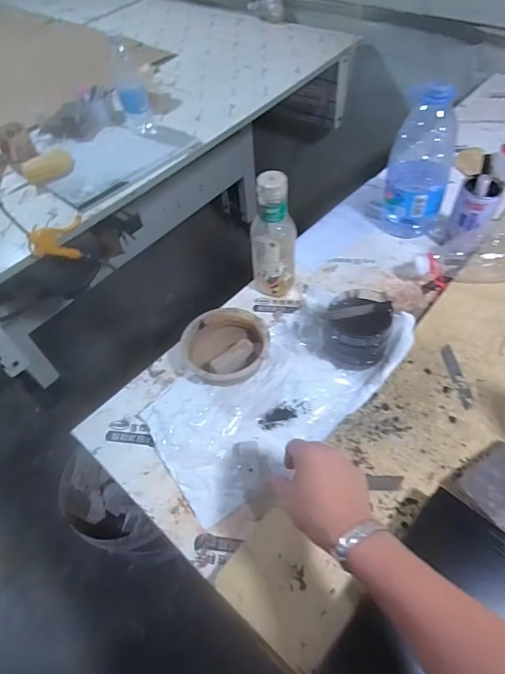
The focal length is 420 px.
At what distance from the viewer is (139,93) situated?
0.987 m

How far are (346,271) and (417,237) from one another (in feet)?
0.547

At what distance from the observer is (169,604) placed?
1.188m

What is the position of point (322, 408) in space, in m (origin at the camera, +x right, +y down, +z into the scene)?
(0.097, 0.098, 0.583)

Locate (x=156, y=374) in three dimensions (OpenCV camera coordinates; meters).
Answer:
(-0.145, 0.057, 0.641)

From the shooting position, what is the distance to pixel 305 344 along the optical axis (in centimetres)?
65.6

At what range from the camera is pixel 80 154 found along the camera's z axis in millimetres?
1024

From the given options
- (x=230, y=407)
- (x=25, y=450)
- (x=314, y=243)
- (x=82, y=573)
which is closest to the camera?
(x=230, y=407)

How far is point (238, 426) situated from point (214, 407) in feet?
0.148

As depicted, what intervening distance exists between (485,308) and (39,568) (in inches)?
57.02

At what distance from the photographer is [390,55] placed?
137.5 centimetres

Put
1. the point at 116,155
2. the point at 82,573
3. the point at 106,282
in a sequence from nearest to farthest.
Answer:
the point at 116,155 < the point at 82,573 < the point at 106,282

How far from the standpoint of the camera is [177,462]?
1.798ft

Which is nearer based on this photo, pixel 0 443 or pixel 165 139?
pixel 165 139

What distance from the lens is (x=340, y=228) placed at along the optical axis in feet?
2.714

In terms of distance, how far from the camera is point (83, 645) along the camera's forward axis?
1.203 metres

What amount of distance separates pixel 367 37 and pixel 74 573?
1.914 metres

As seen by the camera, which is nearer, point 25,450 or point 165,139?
point 165,139

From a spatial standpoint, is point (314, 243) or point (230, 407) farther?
point (314, 243)

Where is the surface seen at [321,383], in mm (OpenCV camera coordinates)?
(99, 66, 610)

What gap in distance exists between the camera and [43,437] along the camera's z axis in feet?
5.032

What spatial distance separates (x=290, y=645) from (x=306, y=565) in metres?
0.073

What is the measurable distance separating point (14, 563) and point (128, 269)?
3.716 ft
